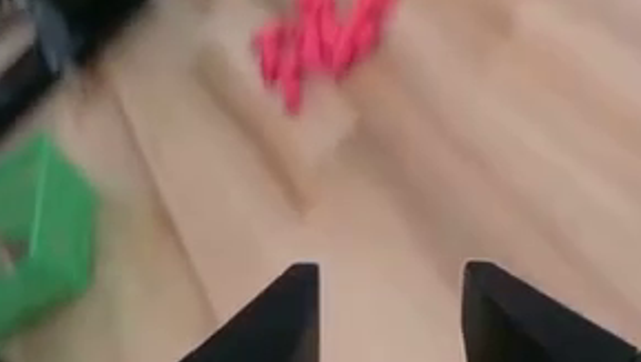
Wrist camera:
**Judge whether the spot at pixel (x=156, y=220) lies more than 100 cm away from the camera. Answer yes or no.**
No.

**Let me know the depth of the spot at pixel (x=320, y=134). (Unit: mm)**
431 mm.

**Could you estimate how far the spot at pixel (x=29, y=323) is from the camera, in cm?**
49.9 cm.

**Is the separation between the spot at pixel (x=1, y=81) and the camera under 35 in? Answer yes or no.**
Yes.

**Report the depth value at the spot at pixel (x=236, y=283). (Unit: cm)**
40.9 cm.

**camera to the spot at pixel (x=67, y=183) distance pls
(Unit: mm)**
497 mm.

